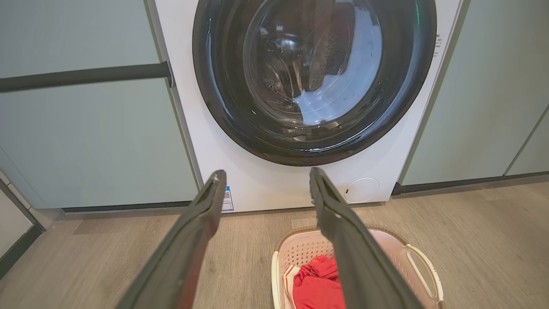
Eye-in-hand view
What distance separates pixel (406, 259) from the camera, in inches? approximately 17.1 inches
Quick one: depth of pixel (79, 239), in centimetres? approximately 66.4 centimetres
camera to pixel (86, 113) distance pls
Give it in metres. approximately 0.486 metres
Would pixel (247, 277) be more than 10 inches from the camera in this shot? yep
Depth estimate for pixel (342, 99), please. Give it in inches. approximately 20.2 inches
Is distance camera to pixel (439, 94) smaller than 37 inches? yep
